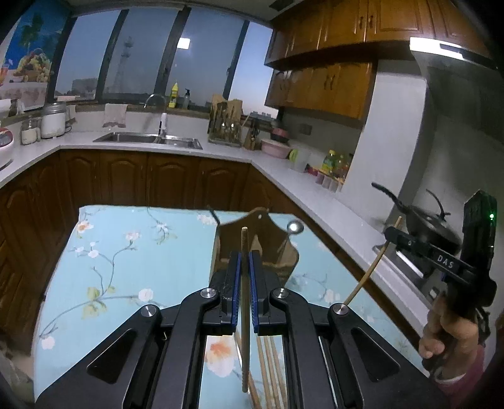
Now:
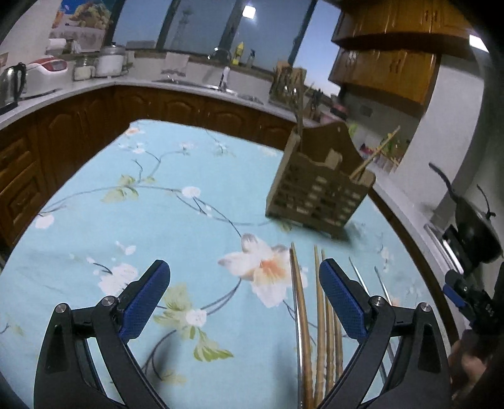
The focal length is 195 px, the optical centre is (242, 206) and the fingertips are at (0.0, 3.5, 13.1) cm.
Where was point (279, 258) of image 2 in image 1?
[224, 339]
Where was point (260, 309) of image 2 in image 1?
[216, 380]
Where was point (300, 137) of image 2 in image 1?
[220, 240]
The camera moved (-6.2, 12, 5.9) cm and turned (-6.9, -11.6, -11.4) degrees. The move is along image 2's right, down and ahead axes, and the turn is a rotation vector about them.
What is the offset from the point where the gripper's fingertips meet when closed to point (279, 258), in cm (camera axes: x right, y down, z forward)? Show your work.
In image 1: (224, 339)
Lens distortion: too large to triangulate
Depth ≈ 25.4 cm
Right of the camera ≈ 5.0 cm
Down from the camera ≈ 7.0 cm
From the fingertips = (right, down, depth) − fingertips = (5.0, 7.0, 25.4) − (0.0, 3.5, 13.1) = (5.0, 3.5, 12.3) cm
If I closed now, would that point be between the fingertips? no
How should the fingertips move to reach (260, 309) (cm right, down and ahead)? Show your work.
In image 1: (216, 380)
Lens distortion: too large to triangulate
Depth ≈ 18.6 cm
Right of the camera ≈ 1.9 cm
Down from the camera ≈ 11.0 cm
From the fingertips = (right, down, depth) − fingertips = (1.9, 11.0, 18.6) − (0.0, 3.5, 13.1) = (1.9, 7.5, 5.5) cm
If I closed now, would that point be between the fingertips? no
